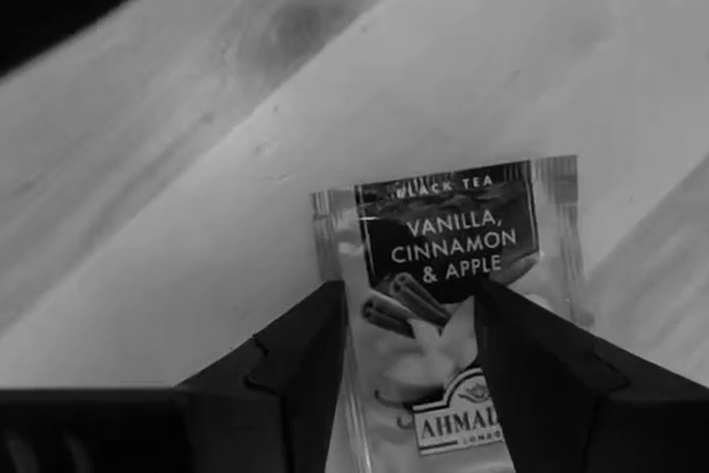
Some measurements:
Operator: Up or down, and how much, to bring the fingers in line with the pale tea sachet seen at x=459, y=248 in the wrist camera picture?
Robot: 1.2 cm up
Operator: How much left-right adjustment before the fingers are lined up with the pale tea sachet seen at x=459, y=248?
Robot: 1.1 cm right
